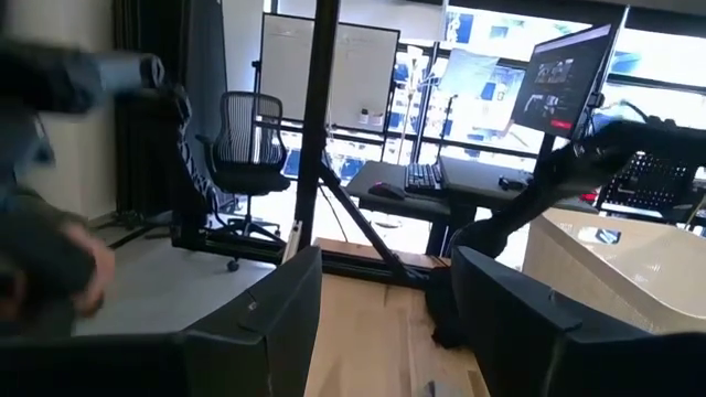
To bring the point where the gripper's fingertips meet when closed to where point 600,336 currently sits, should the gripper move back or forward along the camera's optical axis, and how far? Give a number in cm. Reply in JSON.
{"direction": "back", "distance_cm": 5.2}

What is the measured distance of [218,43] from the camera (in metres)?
3.048

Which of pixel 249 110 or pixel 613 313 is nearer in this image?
pixel 613 313

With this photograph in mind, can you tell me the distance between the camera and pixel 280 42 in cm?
348.8

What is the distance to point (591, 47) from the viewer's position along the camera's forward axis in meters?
1.024

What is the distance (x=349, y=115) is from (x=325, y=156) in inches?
117.57

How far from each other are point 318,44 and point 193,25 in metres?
2.590

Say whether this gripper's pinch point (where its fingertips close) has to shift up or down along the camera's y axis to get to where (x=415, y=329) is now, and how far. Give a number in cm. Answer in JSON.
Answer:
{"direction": "down", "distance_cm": 21.2}

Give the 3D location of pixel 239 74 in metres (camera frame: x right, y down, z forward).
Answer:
(-1.200, -1.250, 3.528)

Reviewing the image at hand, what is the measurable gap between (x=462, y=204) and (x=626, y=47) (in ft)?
11.115

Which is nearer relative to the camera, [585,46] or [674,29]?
[585,46]

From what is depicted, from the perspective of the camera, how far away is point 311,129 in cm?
70.1

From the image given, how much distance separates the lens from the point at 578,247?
0.517 meters

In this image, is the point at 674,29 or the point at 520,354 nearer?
the point at 520,354

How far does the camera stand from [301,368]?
8.4 centimetres

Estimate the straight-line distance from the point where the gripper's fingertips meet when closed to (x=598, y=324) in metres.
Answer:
0.057

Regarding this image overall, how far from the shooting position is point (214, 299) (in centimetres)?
211.7

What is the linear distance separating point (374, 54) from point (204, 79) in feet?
5.174

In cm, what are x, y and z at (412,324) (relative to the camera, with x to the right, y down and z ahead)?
(9.3, 22.6, 64.7)

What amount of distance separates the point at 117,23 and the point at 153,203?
1.431m

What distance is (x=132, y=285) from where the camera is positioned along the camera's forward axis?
7.050 feet

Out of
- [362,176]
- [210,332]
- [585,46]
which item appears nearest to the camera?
[210,332]

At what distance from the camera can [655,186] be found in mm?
2230

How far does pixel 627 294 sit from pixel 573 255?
0.406ft

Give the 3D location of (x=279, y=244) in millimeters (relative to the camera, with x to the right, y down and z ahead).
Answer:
(-185, 100, 814)

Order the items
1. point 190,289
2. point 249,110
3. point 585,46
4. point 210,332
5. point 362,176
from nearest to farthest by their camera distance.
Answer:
1. point 210,332
2. point 585,46
3. point 362,176
4. point 190,289
5. point 249,110

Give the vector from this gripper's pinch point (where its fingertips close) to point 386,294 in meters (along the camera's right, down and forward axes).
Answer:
(0.043, 0.177, 0.628)
